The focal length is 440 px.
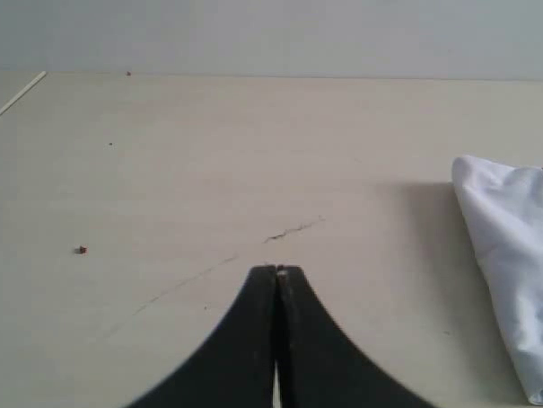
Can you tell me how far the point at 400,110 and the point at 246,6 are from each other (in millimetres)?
257

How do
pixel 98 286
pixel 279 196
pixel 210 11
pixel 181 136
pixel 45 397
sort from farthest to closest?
pixel 210 11
pixel 181 136
pixel 279 196
pixel 98 286
pixel 45 397

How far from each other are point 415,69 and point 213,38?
307 mm

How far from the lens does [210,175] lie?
464mm

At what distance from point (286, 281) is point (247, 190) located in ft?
1.116

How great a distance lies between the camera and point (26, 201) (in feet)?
1.408

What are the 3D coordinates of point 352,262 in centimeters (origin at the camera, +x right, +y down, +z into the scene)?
(6.6, 4.8, 36.6)

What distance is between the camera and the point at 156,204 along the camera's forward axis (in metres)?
0.426

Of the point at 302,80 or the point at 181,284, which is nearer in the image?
the point at 181,284

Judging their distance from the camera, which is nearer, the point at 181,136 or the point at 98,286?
the point at 98,286

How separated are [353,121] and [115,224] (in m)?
0.316

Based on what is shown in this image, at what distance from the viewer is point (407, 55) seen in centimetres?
64.9

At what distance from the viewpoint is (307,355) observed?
0.077m

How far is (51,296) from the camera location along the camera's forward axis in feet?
1.115

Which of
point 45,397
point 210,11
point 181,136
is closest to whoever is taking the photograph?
point 45,397

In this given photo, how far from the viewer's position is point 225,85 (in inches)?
25.41

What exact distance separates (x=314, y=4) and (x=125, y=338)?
19.51 inches

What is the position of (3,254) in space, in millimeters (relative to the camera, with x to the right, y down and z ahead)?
(-222, 42, 373)

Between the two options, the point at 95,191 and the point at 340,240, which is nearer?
the point at 340,240

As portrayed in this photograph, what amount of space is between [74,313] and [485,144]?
1.509 feet

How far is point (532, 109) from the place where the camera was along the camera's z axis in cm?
58.9

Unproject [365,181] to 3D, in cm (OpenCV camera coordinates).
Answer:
(9.8, -2.3, 45.6)

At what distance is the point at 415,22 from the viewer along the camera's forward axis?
2.025ft
